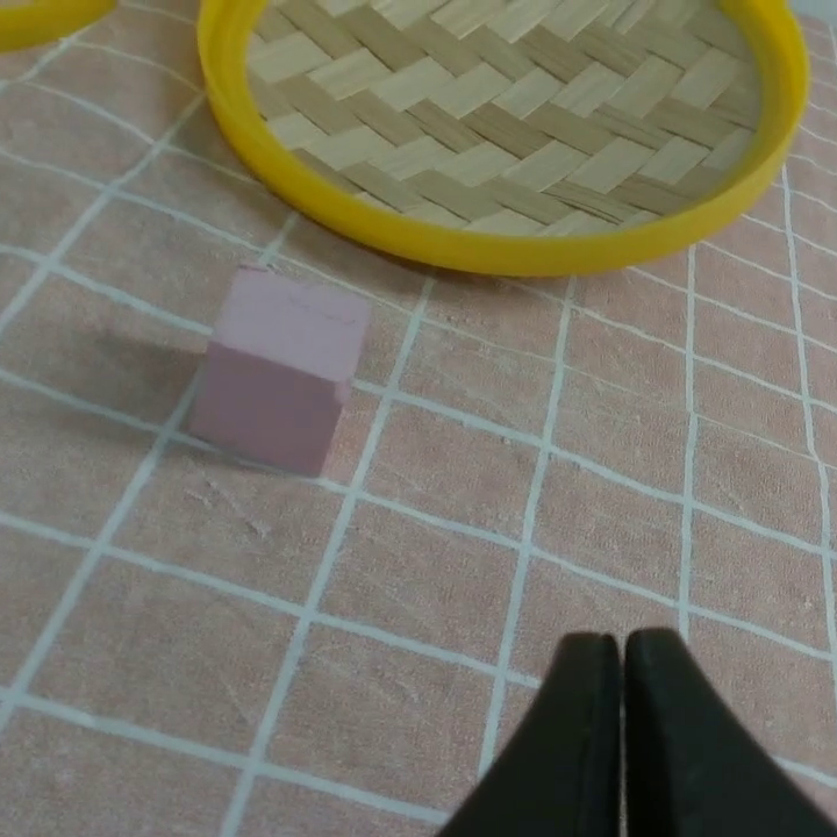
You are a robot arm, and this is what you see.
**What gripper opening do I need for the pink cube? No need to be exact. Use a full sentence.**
To fit around the pink cube, the fingers should spread 34 mm.

